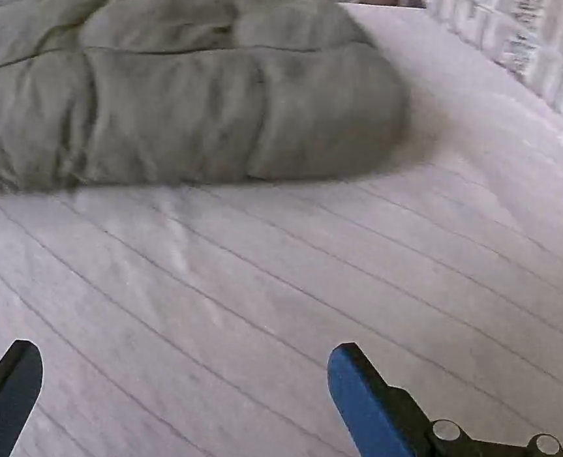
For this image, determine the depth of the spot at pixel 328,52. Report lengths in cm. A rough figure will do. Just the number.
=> 24
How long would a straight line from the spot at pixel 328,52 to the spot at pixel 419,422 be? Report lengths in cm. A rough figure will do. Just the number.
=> 22
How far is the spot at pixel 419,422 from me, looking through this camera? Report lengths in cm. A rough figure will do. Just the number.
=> 8
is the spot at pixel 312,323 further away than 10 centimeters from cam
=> Yes.
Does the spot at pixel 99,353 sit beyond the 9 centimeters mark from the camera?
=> Yes.
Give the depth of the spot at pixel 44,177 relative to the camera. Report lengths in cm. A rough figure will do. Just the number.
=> 23
